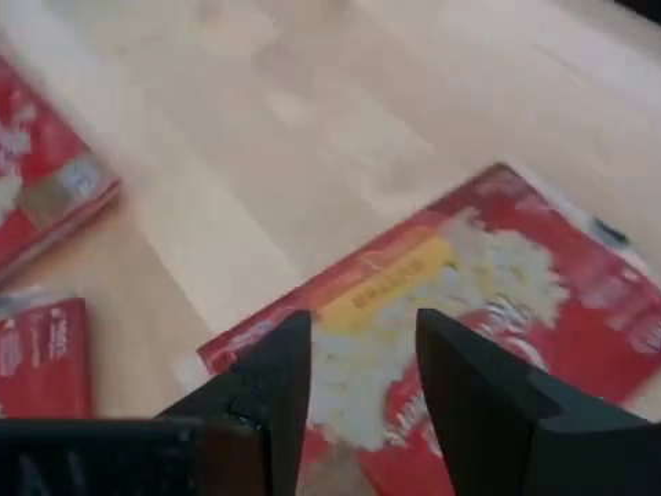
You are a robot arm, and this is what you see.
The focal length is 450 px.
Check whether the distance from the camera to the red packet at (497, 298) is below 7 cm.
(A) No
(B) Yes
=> A
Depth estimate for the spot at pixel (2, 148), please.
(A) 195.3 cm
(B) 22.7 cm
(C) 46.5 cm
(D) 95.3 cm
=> B
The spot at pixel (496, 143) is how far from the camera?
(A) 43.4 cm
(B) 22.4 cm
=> B
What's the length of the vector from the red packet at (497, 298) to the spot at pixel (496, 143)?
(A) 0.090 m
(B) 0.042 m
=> A
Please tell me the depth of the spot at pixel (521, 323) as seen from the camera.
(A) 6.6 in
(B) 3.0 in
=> A
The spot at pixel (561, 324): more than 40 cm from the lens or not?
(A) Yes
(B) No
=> B
